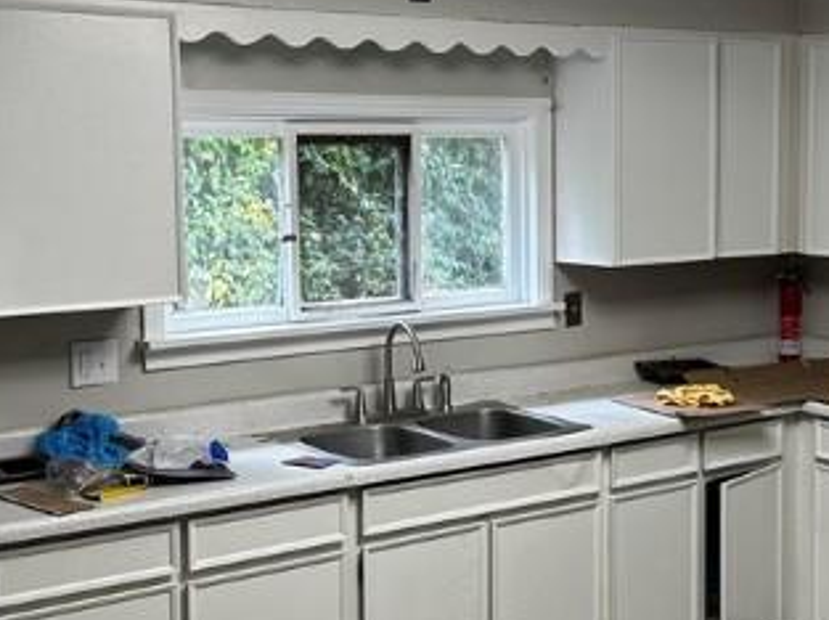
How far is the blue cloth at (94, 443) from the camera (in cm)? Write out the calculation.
Endpoints: (35, 439), (142, 445)
True size ≈ 26.1 cm
Size in pixels = √((142 − 35)² + (445 − 439)²) = 107 px
Focal length ≈ 1450 px
Distance from the camera = focal length × true size ÷ size in pixels = 1450 × 26.1 ÷ 107 = 353.7 cm
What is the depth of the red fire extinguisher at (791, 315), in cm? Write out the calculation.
Endpoints: (791, 258), (791, 359)
True size ≈ 36.2 cm
Size in pixels = 359 − 258 = 101 px
Distance from the camera = focal length × true size ÷ size in pixels = 1450 × 36.2 ÷ 101 = 519.7 cm
